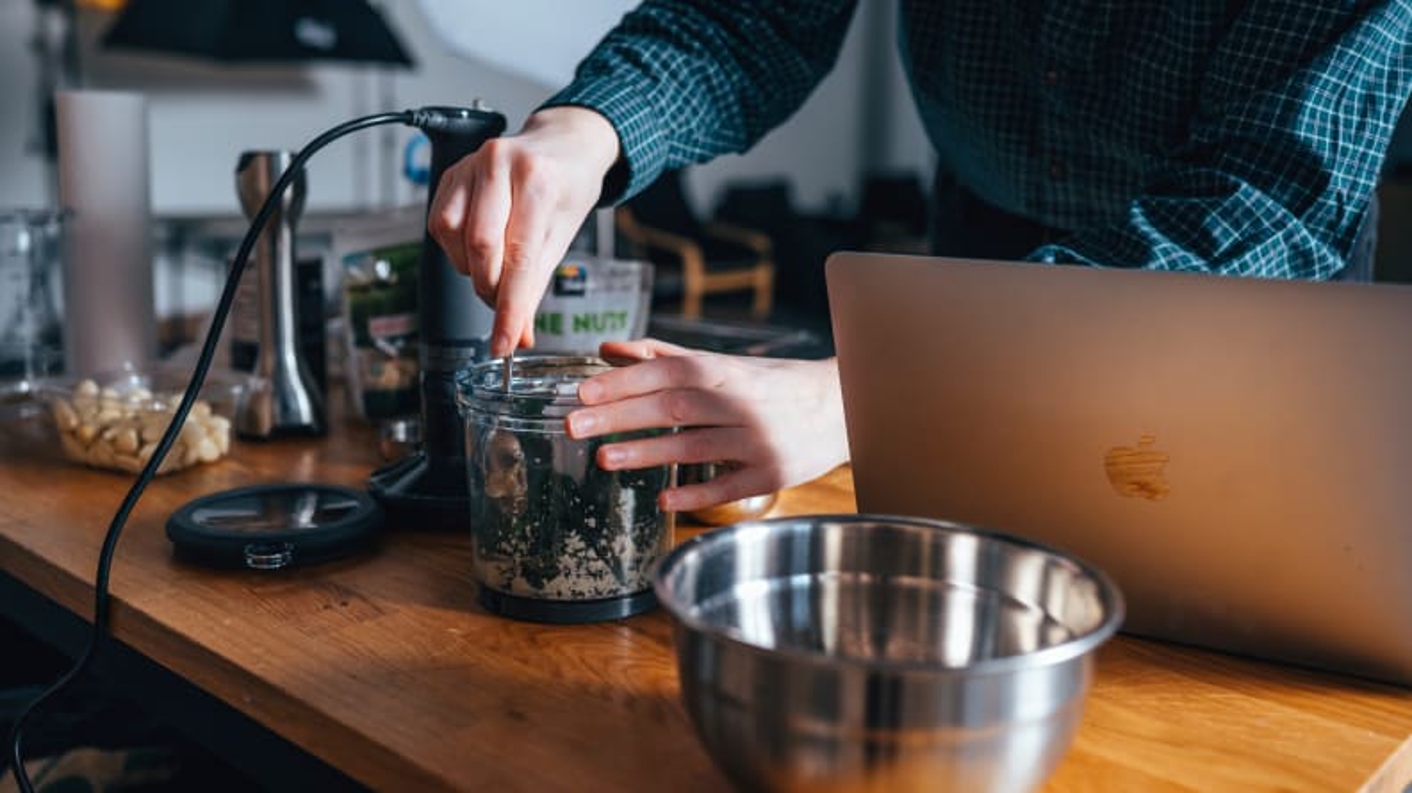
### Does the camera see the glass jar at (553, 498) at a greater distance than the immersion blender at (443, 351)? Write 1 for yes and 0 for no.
0

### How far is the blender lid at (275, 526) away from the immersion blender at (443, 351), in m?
approx. 0.145 metres

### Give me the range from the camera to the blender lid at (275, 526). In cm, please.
approx. 103.9 centimetres

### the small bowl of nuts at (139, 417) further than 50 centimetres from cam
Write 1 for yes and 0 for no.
1

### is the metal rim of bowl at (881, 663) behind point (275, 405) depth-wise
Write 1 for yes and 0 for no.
0

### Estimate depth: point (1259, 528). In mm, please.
approx. 880 millimetres

